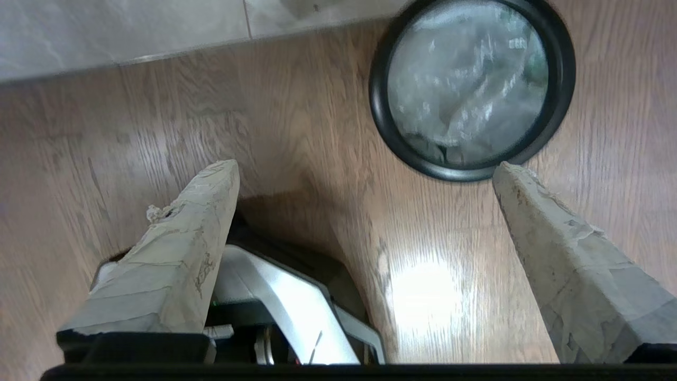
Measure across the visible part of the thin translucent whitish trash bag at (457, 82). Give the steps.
Real size ~ 16.7 cm
Edges: (388, 88), (547, 76)
Apparent size = sqrt((547 - 388)**2 + (88 - 76)**2) = 159 px
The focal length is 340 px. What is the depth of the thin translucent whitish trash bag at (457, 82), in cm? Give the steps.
Distance from the camera = focal length * real size / apparent size = 340 * 16.7 / 159 = 35.7 cm
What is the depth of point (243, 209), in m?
0.778
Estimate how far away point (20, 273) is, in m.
0.887
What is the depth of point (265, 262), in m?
0.527
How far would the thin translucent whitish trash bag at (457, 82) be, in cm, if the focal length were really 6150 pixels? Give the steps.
Distance from the camera = focal length * real size / apparent size = 6150 * 16.7 / 159 = 645.9 cm
